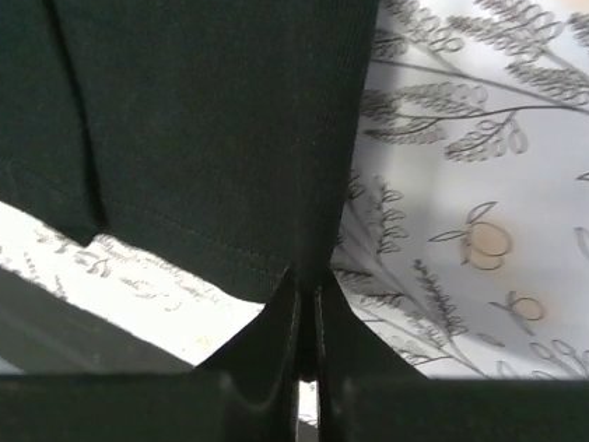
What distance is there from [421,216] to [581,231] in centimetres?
3.3

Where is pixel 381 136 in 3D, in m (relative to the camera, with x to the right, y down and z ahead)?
(0.019, -0.018, 0.118)

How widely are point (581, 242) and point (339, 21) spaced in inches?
2.54

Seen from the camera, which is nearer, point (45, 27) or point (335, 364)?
point (335, 364)

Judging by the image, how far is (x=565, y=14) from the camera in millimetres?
85

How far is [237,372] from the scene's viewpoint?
0.08 meters

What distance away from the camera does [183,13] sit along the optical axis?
0.407 ft

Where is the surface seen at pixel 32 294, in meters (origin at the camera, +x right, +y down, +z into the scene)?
(-0.133, 0.037, 0.285)

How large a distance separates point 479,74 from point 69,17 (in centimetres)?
10.8

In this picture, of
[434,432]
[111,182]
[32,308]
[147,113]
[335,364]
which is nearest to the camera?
[434,432]

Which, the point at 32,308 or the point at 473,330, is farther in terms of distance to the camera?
the point at 32,308

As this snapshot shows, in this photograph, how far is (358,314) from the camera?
157mm

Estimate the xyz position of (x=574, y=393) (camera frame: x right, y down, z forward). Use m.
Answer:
(0.017, 0.011, 0.033)

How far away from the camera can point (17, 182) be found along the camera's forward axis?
0.661ft

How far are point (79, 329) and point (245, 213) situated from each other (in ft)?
0.56

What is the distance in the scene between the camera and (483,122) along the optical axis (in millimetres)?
103

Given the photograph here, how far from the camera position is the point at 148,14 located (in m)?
0.13

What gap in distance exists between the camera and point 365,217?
0.440 ft

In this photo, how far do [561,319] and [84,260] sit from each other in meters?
0.18

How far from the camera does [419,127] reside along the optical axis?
0.366 ft

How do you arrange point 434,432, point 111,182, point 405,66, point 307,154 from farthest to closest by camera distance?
point 111,182, point 307,154, point 405,66, point 434,432

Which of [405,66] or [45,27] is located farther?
[45,27]

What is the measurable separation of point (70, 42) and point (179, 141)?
41 mm
